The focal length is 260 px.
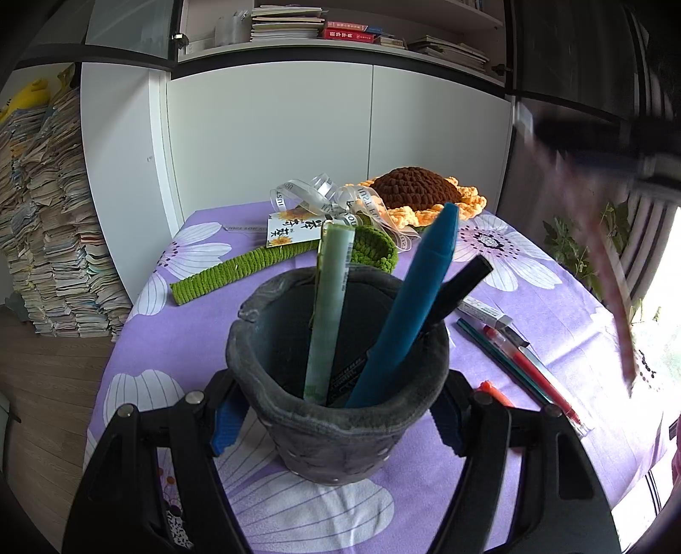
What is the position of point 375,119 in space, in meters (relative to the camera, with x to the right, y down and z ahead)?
(0.088, -0.417, 0.592)

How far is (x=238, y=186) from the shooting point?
609mm

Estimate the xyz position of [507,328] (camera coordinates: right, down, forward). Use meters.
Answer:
(0.147, 0.044, 0.196)

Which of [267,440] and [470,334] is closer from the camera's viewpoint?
[267,440]

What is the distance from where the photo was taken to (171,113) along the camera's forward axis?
0.44 metres

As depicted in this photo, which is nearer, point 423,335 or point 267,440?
point 423,335

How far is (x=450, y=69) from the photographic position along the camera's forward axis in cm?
54.5

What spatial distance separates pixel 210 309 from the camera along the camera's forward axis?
0.22m

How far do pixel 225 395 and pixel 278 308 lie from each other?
0.127 ft

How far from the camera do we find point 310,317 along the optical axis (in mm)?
111

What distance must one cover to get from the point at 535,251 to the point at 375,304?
397 mm

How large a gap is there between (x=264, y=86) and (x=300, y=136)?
0.16 m

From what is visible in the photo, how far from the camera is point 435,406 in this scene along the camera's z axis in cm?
8.8

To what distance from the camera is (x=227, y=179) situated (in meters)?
0.59

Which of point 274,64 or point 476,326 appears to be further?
point 274,64

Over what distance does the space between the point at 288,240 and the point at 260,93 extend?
477mm

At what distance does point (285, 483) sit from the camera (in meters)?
0.11
